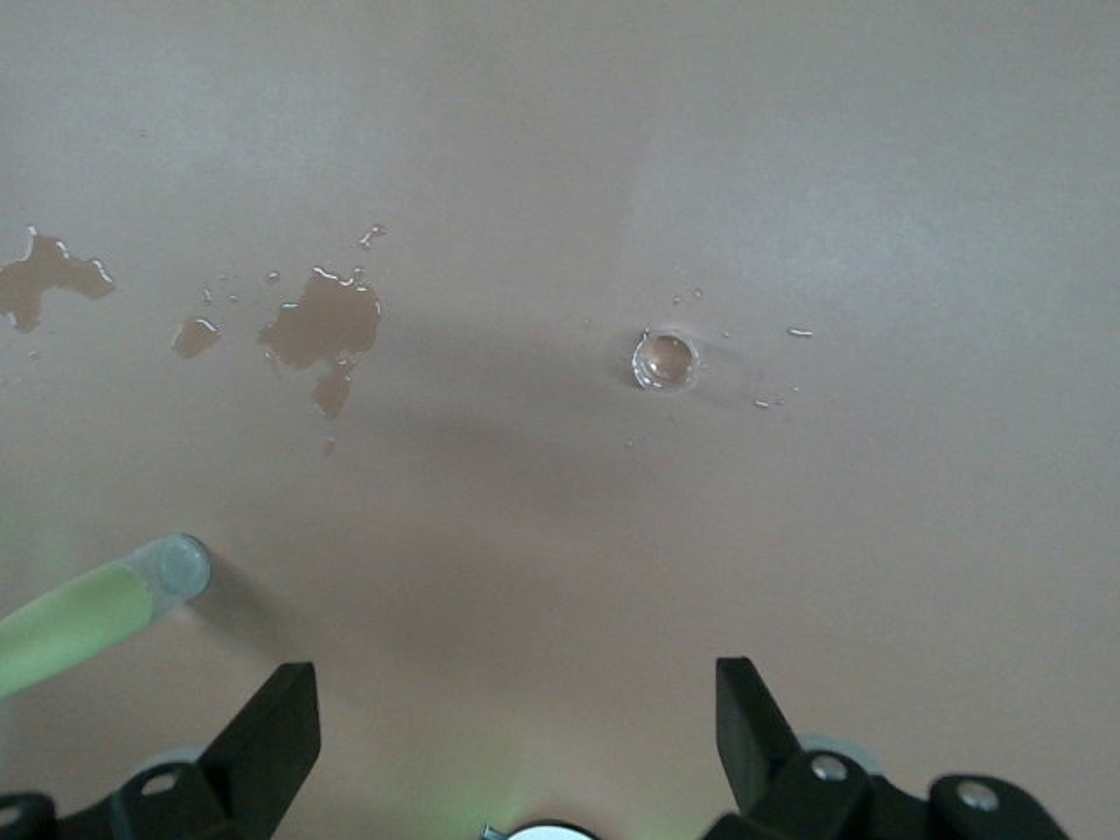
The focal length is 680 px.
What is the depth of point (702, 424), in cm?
58.8
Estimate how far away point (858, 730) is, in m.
0.61
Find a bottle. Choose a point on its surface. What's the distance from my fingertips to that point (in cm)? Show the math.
Where the fingertips would meet: pixel (519, 669), depth ≈ 16.4 cm
Bottle: pixel (88, 622), depth ≈ 57.6 cm
Forward = object depth − fingertip depth = 57.6 − 16.4 = 41.2 cm
Right of the fingertips ≈ -39.8 cm
Down from the fingertips ≈ 11.2 cm
Straight-line distance = √(forward² + right² + down²) = √(41.2² + (-39.8)² + 11.2²) = 58.4 cm
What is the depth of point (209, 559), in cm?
71.8
